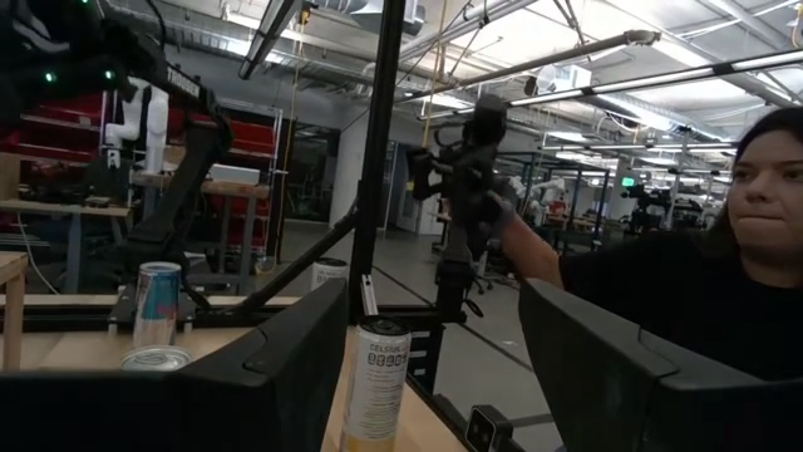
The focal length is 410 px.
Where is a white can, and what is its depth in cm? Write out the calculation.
Location: (328, 264)
Edge pixels: (313, 275), (347, 262)
Size in pixels = sqrt((347 - 313)^2 + (275 - 262)^2) = 36 px
True size ≈ 5.8 cm
Distance from the camera = focal length * true size / size in pixels = 410 * 5.8 / 36 = 66.1 cm
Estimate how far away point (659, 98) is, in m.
4.40
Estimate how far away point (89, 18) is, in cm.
46.6
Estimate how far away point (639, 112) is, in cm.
453.8
